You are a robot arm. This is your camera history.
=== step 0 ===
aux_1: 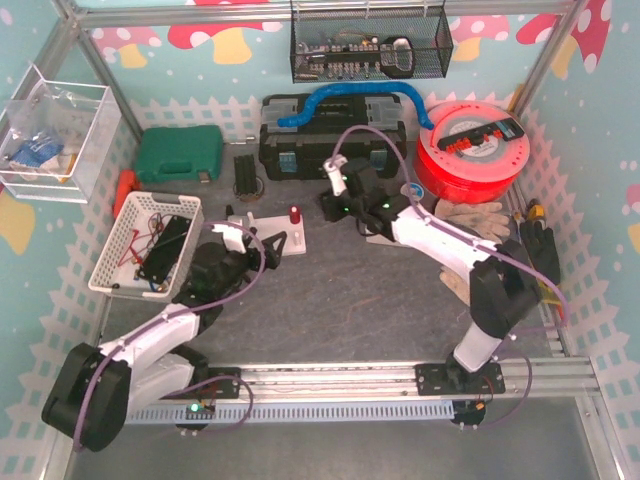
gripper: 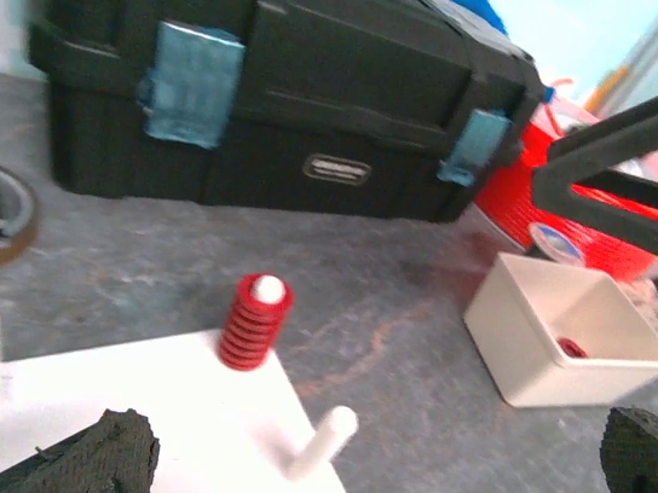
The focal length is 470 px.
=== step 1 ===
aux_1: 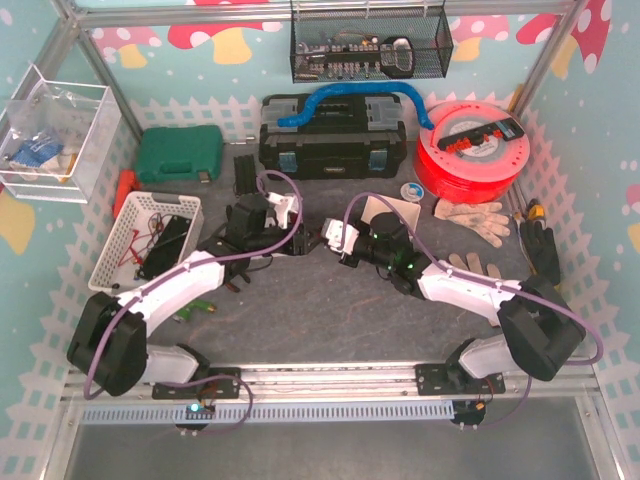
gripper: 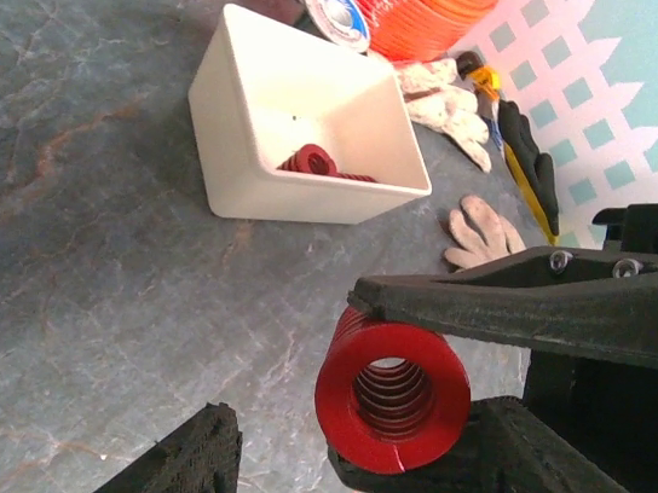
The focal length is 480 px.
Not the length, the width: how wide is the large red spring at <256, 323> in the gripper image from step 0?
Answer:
1.1 inches
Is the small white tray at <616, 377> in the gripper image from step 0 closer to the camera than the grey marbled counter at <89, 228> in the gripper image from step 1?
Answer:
No
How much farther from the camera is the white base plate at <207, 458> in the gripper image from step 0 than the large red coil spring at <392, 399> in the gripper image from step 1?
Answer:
4.8 inches
